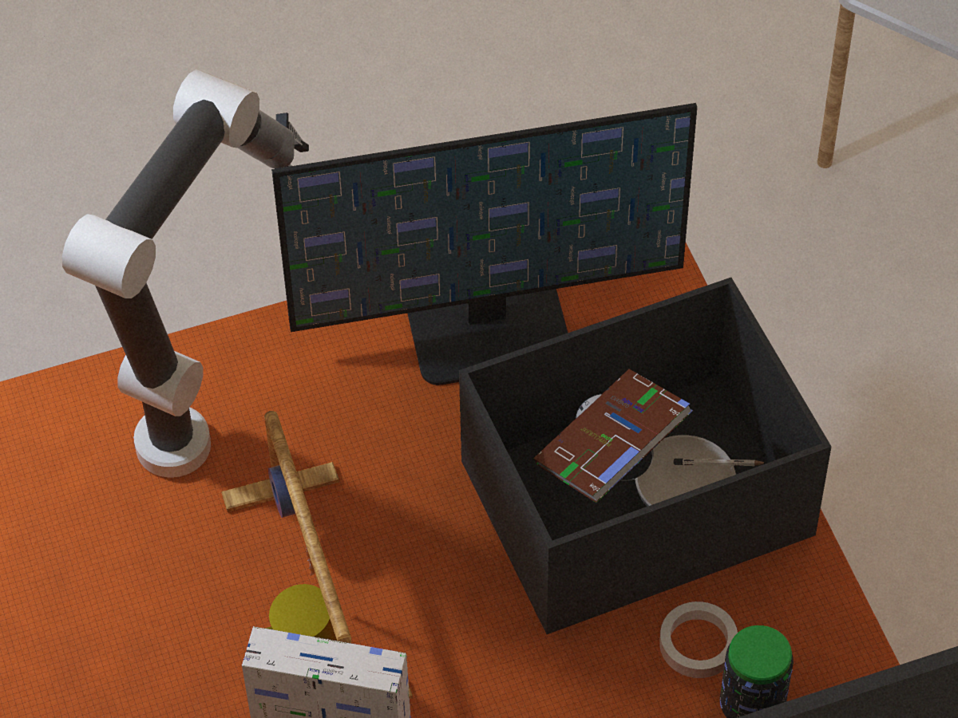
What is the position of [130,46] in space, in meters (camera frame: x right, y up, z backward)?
(-0.673, 0.603, -5.106)

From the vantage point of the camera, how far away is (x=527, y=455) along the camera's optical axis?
145.18 inches

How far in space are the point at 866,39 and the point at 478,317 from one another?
5.242ft

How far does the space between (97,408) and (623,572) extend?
80.6 cm

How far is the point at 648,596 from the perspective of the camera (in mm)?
3555

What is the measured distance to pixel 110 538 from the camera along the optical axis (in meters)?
3.620

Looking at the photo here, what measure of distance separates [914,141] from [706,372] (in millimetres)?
1369

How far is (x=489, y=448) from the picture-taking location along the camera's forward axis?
348.4 centimetres

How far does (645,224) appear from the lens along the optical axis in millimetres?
3684

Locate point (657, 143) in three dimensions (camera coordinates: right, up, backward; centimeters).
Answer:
(23.9, 28.8, -354.5)

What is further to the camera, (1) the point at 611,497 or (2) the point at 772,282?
(2) the point at 772,282

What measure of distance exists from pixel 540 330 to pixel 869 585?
914mm

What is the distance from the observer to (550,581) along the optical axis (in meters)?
3.416

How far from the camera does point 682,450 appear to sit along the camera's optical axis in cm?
365.6

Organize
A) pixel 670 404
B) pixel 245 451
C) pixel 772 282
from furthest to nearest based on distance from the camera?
pixel 772 282 > pixel 245 451 > pixel 670 404

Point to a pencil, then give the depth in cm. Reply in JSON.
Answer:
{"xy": [717, 462], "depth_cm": 361.5}

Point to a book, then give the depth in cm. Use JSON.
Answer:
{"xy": [612, 435], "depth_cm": 346.7}

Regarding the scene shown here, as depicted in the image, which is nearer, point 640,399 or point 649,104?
point 640,399

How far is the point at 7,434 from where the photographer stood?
146.49 inches
